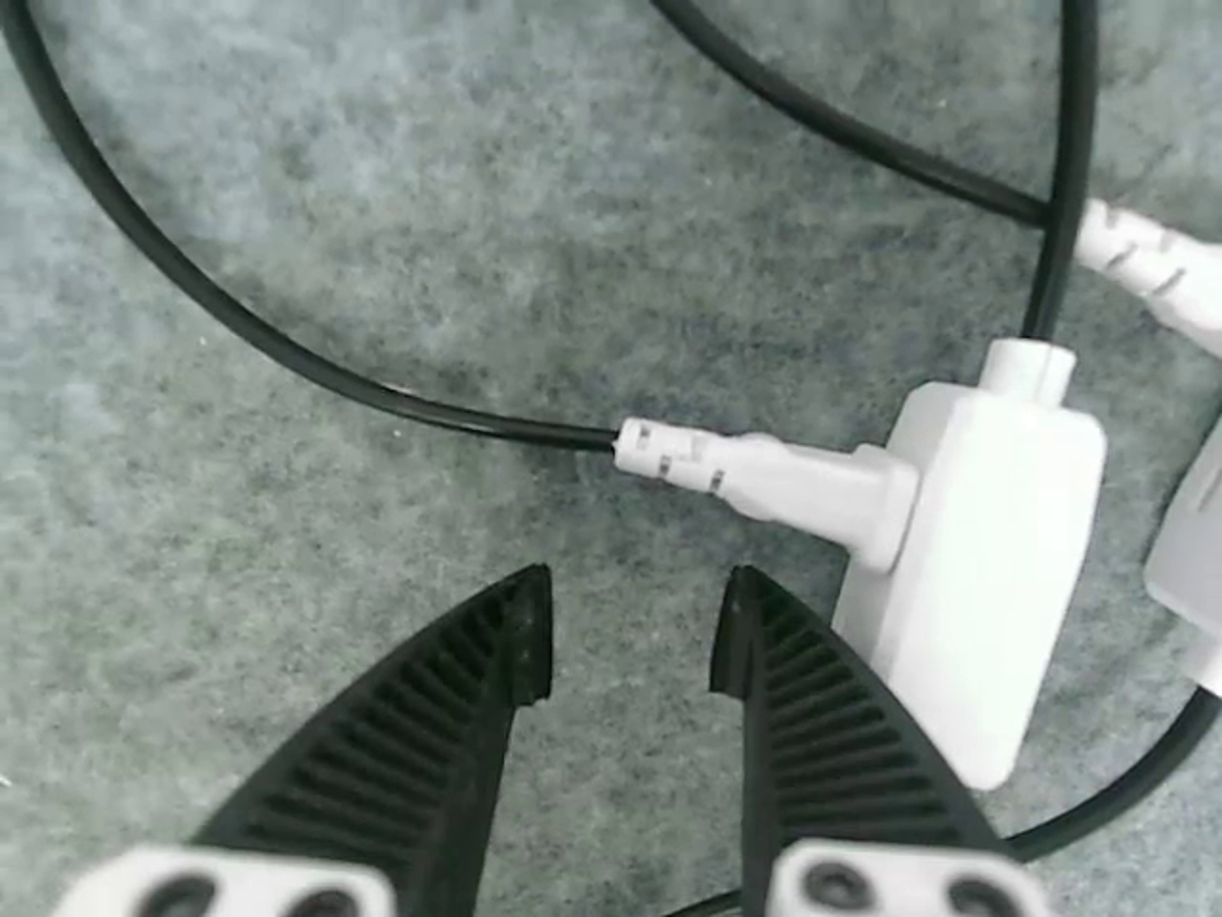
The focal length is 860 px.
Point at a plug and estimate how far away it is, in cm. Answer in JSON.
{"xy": [783, 474], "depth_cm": 11.6}
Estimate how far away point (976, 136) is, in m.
0.122
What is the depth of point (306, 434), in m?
0.131
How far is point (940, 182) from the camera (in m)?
0.120
